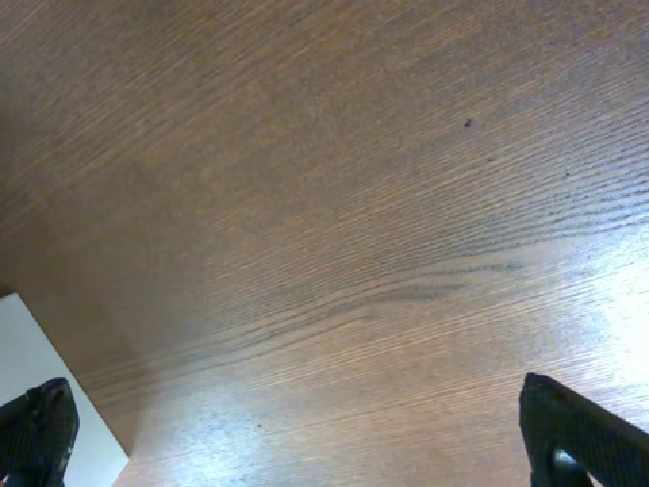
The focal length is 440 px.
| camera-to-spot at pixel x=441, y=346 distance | 11.8 inches |
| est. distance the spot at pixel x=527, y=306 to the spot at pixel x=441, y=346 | 2.3 inches |
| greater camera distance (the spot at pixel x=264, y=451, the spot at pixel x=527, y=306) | the spot at pixel x=264, y=451 |
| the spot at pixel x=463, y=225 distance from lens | 10.5 inches |
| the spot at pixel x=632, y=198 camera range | 9.7 inches |
